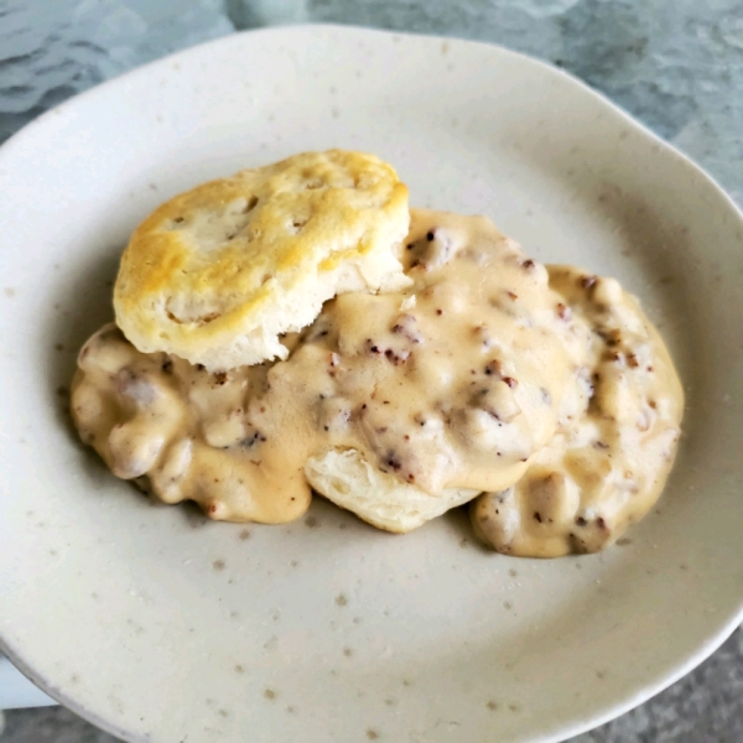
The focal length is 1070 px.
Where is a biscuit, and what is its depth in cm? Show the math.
Location: (260, 256)
Endpoints: (117, 321), (406, 190)
Apparent size = √((406 − 117)² + (321 − 190)²) = 317 px
Physical size ≈ 8.4 cm
Distance from the camera = focal length × physical size / apparent size = 1070 × 8.4 / 317 = 28.4 cm
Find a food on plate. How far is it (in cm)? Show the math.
Location: (374, 368)
Endpoints: (117, 313), (676, 427)
Apparent size = √((676 − 117)² + (427 − 313)²) = 571 px
Physical size ≈ 15.2 cm
Distance from the camera = focal length × physical size / apparent size = 1070 × 15.2 / 571 = 28.5 cm
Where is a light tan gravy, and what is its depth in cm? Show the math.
Location: (379, 389)
Endpoints: (82, 434), (656, 349)
Apparent size = √((656 − 82)² + (434 − 349)²) = 580 px
Physical size ≈ 15.4 cm
Distance from the camera = focal length × physical size / apparent size = 1070 × 15.4 / 580 = 28.4 cm
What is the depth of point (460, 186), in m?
0.353
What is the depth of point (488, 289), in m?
0.295
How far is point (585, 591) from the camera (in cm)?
28.8
